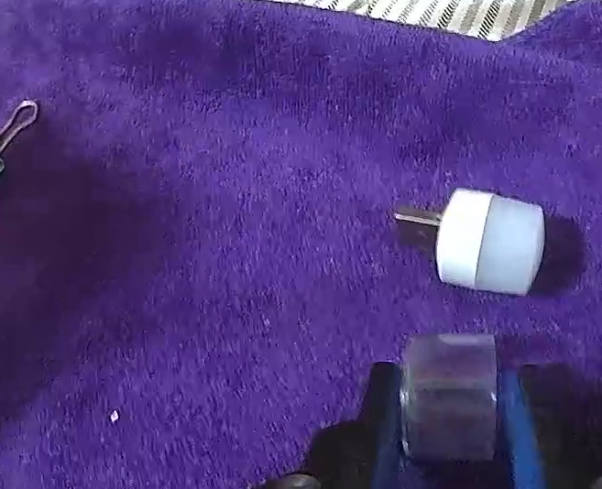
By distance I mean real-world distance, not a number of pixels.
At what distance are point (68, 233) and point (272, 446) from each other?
0.099 meters

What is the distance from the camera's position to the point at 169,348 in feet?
0.481

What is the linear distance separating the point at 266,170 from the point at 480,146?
0.208ft

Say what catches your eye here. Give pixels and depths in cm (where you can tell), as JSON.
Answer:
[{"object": "small clear plastic cap", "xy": [449, 406]}, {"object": "towel", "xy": [169, 303], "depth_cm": 15.3}, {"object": "white USB plug light", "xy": [490, 241], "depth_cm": 11.8}]

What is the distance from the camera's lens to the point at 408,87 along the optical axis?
145mm

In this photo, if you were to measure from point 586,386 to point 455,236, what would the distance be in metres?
0.047

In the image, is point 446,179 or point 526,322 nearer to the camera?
point 526,322

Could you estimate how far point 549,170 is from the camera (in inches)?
5.18

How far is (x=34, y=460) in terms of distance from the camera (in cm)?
13.9

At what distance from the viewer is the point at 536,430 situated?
0.276ft

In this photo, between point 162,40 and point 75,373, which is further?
point 162,40

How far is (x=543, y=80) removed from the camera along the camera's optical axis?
4.95 inches

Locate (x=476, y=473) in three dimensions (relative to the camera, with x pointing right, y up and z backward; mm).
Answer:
(36, -51, -112)

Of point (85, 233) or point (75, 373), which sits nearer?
point (75, 373)

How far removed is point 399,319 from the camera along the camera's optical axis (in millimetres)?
135

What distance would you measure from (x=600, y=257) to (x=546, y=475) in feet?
0.239

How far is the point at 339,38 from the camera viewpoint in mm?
150

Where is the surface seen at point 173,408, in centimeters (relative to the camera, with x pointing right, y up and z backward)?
(-3.4, -4.1, -13.8)
